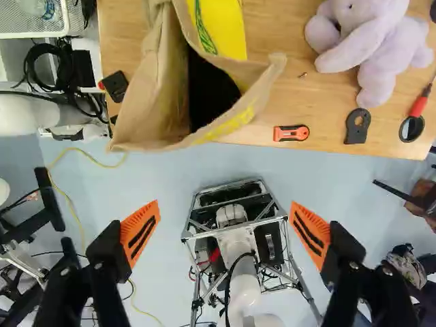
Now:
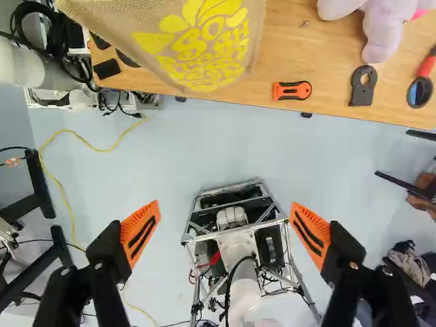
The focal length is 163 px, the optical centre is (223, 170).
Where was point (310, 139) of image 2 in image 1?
[309, 152]
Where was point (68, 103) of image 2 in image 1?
[82, 138]
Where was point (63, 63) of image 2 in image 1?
[75, 100]
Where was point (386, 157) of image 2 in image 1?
[384, 166]
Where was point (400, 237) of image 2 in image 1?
[398, 240]
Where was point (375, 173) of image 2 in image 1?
[373, 181]
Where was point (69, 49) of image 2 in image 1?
[81, 88]
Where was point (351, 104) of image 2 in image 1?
[346, 143]
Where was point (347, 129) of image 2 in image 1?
hidden
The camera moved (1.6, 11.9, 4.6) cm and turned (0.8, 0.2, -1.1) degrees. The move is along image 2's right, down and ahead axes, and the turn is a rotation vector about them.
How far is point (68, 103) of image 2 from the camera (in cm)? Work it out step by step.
In image 1: (82, 138)
Lens distortion: small
With the camera's turn undone = (82, 138) rotated by (-0.8, -0.2, 1.1) degrees = (82, 138)
Shift in y = 138 - 103 = 35 px
Pixels from centre = 138 - 170 = -32 px
Depth = (focal length * move down - pixels from centre * move ahead) / shift = (163 * 11.9 - (-32) * 4.6) / 35 = (1939.7 - (-147.2)) / 35 = 2086.9 / 35 = 59.6 cm
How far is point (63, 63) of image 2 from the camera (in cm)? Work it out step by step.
In image 1: (75, 100)
Lens distortion: too large to triangulate
Estimated depth ≈ 55.3 cm
